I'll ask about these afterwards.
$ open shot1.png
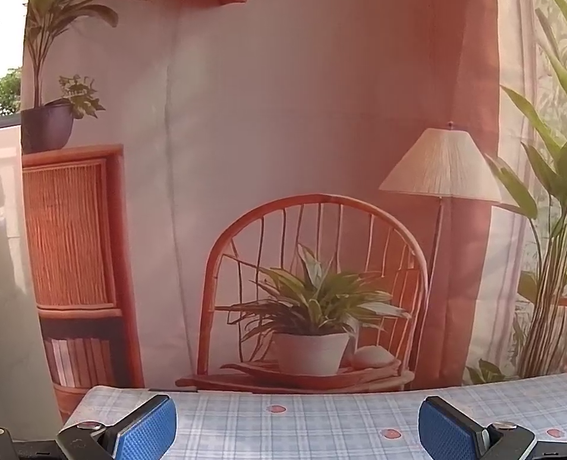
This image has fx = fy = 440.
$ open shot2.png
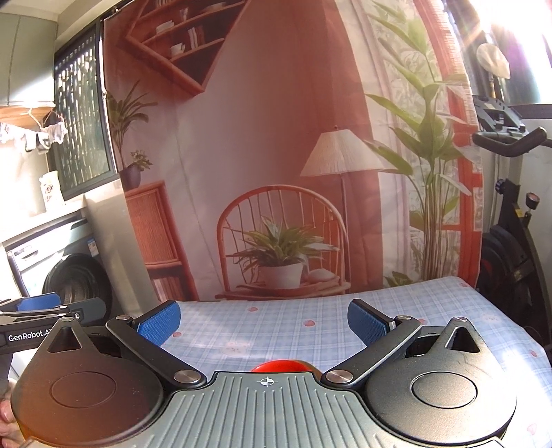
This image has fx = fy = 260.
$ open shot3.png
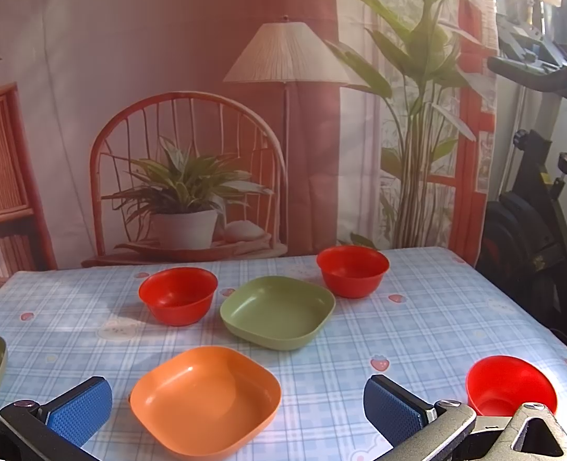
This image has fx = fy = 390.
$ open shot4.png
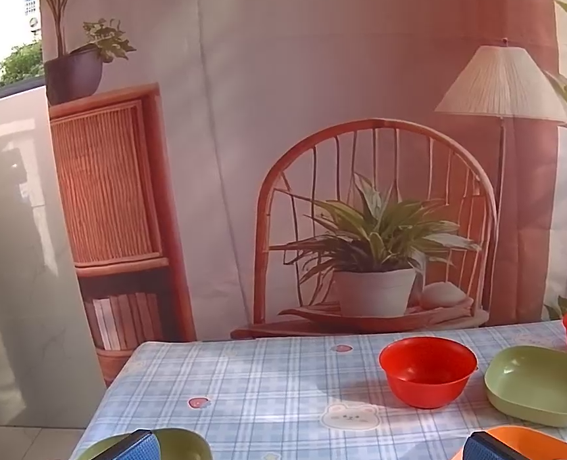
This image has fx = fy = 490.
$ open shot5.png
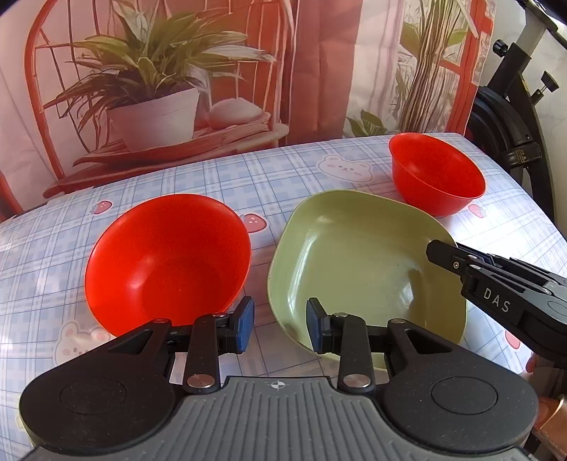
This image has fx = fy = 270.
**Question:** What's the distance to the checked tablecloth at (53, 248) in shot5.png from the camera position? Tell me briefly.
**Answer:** 22.2 centimetres, roughly.

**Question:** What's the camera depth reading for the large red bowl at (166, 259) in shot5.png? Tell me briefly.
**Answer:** Somewhere near 20.5 centimetres.

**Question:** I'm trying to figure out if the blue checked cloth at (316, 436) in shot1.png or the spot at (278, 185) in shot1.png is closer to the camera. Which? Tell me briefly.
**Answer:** The blue checked cloth at (316, 436) in shot1.png is closest.

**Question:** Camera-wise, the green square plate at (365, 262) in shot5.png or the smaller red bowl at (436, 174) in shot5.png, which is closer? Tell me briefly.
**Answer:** The green square plate is in front.

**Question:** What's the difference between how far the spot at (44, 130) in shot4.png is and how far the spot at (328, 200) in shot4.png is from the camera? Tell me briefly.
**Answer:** Estimated 34.7 centimetres.

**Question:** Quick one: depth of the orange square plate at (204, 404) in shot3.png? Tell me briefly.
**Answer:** I'd estimate 39.7 centimetres.

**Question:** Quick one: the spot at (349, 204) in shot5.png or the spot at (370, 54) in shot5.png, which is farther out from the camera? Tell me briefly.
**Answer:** That's the spot at (370, 54) in shot5.png.

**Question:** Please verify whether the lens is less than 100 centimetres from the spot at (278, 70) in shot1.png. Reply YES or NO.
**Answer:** YES.

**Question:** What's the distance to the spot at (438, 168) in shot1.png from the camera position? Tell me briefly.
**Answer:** The camera is 75.6 centimetres from the spot at (438, 168) in shot1.png.

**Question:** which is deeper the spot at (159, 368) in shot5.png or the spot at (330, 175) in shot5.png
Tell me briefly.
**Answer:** The spot at (330, 175) in shot5.png.

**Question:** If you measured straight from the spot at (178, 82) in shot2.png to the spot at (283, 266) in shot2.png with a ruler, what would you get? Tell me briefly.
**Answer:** Close to 69.5 centimetres.

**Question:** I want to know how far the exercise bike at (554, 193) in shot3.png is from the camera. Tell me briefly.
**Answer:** The camera is 76.7 centimetres from the exercise bike at (554, 193) in shot3.png.

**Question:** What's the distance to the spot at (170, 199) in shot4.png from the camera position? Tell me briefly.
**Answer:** Maybe 80.3 centimetres.

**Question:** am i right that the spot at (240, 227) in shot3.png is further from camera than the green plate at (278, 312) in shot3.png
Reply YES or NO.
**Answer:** YES.

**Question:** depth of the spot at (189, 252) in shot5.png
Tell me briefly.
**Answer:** Maybe 20.6 centimetres.

